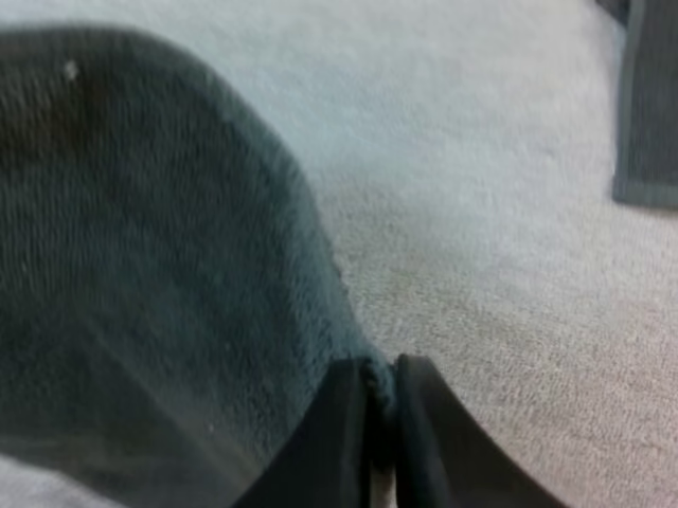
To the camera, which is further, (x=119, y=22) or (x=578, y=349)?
(x=119, y=22)

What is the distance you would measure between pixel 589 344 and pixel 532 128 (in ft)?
0.47

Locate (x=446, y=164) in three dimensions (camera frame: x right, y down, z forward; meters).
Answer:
(0.064, -0.064, 0.417)

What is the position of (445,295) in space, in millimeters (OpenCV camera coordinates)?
(60, 19, 390)

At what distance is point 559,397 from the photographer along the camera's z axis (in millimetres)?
366

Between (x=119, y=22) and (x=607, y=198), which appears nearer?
(x=607, y=198)

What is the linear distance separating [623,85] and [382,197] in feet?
0.56

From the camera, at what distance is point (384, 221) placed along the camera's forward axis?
40.9cm

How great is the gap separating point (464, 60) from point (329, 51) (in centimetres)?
9.3

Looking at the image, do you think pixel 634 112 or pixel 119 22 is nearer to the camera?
pixel 634 112

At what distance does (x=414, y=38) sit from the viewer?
0.45m

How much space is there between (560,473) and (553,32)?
0.28 m

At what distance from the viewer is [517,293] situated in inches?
15.21

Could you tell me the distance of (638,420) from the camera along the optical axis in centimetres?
35.8

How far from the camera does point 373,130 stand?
43.0 cm

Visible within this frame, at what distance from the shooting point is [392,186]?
0.42 m

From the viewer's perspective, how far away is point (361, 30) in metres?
0.45

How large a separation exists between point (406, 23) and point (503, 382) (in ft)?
0.83

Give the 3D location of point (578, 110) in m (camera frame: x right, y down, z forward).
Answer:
(0.149, -0.099, 0.418)

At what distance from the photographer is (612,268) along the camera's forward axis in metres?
0.39
